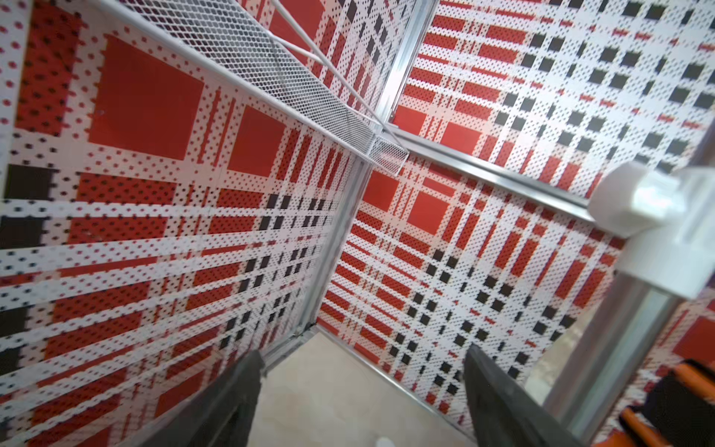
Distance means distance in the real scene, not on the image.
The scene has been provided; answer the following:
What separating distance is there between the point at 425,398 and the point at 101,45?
70.4 cm

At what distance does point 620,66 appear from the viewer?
0.411 meters

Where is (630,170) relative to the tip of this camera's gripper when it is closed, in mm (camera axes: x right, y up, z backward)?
(116, 71, -13)

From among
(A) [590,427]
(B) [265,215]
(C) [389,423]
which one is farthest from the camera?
(C) [389,423]

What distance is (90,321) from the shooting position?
229mm

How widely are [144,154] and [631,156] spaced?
25.94 inches

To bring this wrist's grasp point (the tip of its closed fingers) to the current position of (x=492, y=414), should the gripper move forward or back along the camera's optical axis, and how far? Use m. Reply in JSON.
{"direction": "back", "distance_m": 0.017}

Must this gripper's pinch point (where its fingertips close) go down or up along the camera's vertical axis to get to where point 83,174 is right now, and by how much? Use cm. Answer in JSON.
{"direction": "up", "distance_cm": 8.3}

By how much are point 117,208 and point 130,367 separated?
7.47 inches

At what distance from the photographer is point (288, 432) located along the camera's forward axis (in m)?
0.359

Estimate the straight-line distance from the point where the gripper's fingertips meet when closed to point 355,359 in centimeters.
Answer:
52.1

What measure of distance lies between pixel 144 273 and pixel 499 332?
0.582 meters

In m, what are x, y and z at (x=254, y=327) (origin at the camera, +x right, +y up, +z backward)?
(-0.203, -0.190, -0.480)

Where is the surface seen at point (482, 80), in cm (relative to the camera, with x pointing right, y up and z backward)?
(23.5, 25.5, -48.7)

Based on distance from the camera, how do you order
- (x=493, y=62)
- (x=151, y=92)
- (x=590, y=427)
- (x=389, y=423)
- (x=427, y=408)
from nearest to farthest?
(x=590, y=427) → (x=151, y=92) → (x=389, y=423) → (x=493, y=62) → (x=427, y=408)

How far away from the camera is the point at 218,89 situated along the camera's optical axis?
244 millimetres

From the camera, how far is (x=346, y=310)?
2.038ft

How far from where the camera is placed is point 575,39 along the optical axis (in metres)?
0.433

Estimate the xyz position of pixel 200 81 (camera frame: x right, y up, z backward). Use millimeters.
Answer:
(-146, 118, -227)

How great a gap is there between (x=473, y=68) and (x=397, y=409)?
63.1 cm

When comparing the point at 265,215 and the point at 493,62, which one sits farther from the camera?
the point at 493,62

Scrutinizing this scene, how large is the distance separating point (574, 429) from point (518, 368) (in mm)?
481

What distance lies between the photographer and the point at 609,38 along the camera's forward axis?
416 millimetres

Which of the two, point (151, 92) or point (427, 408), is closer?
point (151, 92)

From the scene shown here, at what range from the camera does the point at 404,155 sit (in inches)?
18.86

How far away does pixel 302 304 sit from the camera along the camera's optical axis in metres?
0.615

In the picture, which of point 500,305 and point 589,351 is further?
point 500,305
